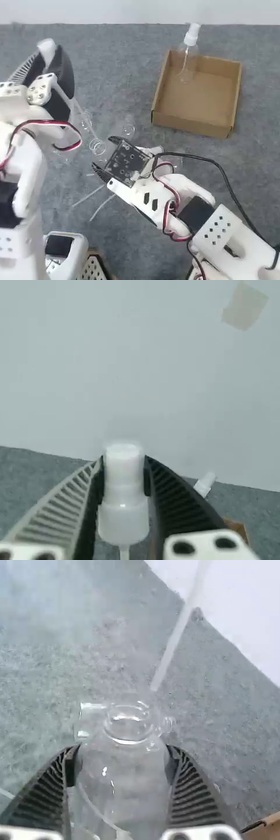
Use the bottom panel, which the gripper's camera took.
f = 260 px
Question: dist the surface at x=66, y=608 to the surface at x=211, y=799, in inches?
Answer: About 14.7 inches

Question: The surface at x=92, y=655 and the surface at x=188, y=798: which one is nearer to the camera?
Answer: The surface at x=188, y=798

Question: The surface at x=211, y=799 or the surface at x=132, y=652, farther from camera?
Answer: The surface at x=132, y=652

Question: whether the surface at x=132, y=571 is farther from the viewer than the surface at x=66, y=608
Answer yes or no.
Answer: Yes

Question: please estimate depth for the surface at x=44, y=597
In inches, please.
Answer: About 15.5 inches

Question: Measure the straight-line distance from the surface at x=44, y=597 to the surface at x=92, y=655. In inches, please.
Answer: About 5.2 inches

Question: Checking: how far is the surface at x=188, y=798 from the surface at x=132, y=652, in inches?
Answer: About 11.8 inches

